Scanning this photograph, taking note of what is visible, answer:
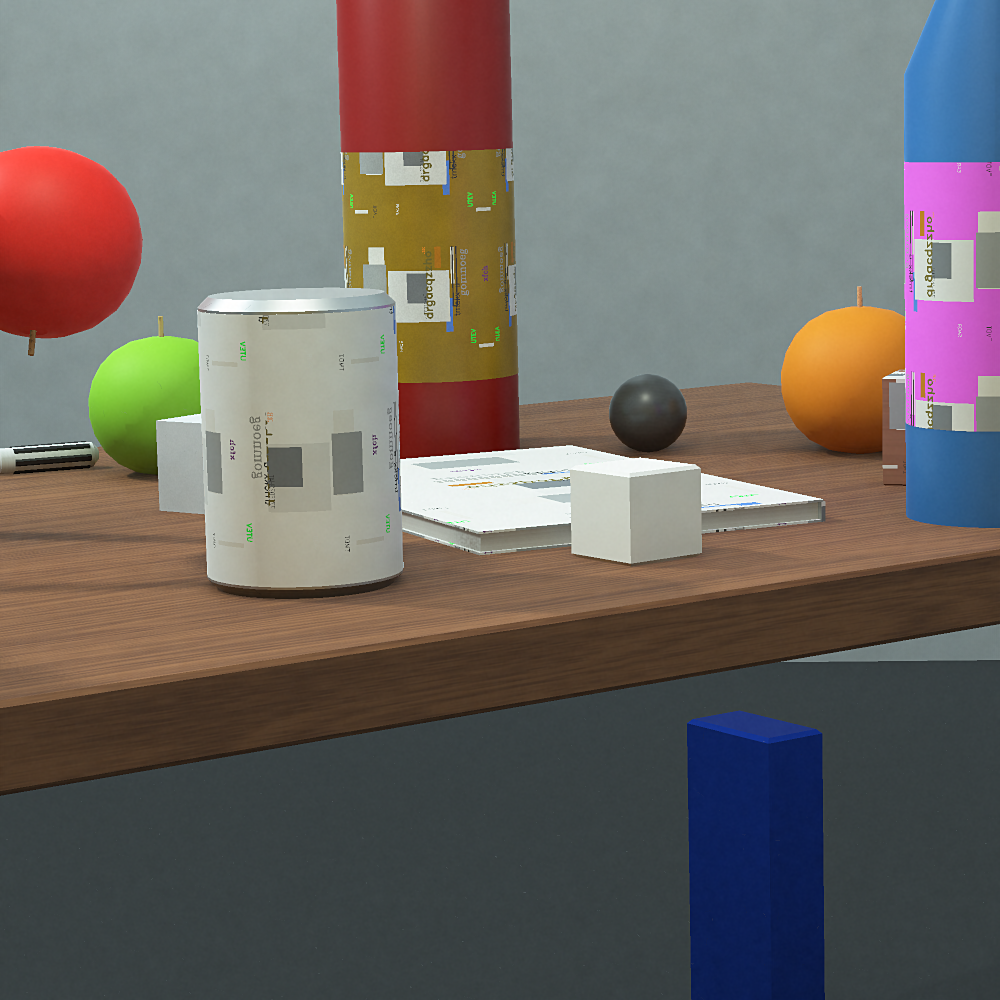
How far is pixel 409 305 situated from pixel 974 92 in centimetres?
37.1

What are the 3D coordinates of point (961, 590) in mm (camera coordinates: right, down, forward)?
(180, 35, 1139)

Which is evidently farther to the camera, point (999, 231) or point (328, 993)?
point (328, 993)

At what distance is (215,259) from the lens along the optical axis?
4654 mm

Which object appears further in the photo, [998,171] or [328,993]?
[328,993]

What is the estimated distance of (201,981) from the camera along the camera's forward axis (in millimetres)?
3054

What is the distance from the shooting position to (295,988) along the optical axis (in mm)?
3022

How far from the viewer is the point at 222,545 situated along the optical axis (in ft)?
3.554

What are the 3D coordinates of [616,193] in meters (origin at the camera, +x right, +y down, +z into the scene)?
(0.183, -0.482, 4.595)

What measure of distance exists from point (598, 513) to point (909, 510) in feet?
0.544

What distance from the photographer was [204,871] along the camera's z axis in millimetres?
3491

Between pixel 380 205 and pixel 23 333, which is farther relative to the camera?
pixel 380 205

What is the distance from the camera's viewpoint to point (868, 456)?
145.0 cm

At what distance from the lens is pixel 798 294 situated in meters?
4.596

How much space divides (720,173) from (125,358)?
3233mm

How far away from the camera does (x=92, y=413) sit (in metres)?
1.429

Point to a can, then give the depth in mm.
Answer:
(300, 441), 1064 mm

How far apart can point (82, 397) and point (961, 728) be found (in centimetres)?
151.4
